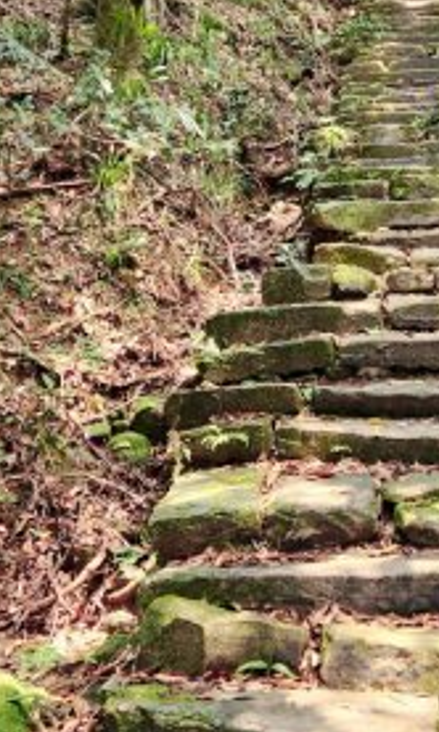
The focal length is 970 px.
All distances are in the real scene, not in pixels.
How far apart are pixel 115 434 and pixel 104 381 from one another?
321 mm

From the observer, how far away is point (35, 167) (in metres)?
5.48

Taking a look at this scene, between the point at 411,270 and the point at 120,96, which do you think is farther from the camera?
the point at 120,96

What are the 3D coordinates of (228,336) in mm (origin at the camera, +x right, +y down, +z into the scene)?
(48, -148, 4821)

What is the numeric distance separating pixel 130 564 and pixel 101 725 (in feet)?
3.14

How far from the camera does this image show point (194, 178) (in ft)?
20.6

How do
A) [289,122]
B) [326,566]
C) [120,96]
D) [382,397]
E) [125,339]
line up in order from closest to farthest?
[326,566] → [382,397] → [125,339] → [120,96] → [289,122]

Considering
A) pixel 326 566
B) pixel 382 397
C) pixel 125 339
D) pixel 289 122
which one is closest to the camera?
pixel 326 566

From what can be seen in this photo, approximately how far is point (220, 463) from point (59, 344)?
44.2 inches

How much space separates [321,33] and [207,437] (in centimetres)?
703

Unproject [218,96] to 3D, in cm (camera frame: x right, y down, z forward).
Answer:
(-1, -210, 743)

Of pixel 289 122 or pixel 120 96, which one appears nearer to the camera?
pixel 120 96

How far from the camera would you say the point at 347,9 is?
36.2 ft

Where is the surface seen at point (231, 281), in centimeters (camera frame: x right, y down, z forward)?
(7, -51, 579)

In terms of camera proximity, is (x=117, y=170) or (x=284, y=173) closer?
(x=117, y=170)

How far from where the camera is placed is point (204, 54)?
7.67 metres

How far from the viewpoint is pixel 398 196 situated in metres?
6.17

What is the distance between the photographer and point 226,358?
451 centimetres

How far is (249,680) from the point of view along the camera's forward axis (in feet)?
9.55

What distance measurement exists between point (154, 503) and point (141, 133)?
280 centimetres

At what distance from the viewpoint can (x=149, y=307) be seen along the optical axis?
17.1 feet

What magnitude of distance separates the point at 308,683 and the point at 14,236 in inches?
116

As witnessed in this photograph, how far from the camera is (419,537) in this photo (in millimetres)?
3338
